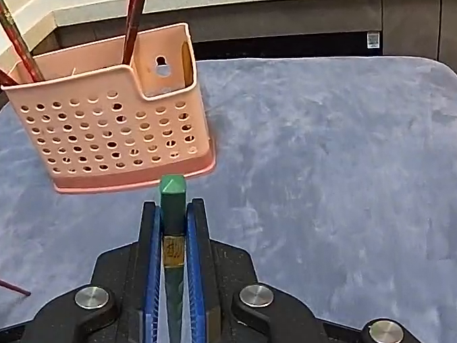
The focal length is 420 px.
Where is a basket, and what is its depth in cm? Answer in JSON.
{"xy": [106, 126], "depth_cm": 40.2}
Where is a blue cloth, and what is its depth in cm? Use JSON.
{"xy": [362, 184], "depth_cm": 37.4}
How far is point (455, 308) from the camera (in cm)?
24.4
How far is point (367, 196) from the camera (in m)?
0.36
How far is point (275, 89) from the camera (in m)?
0.54
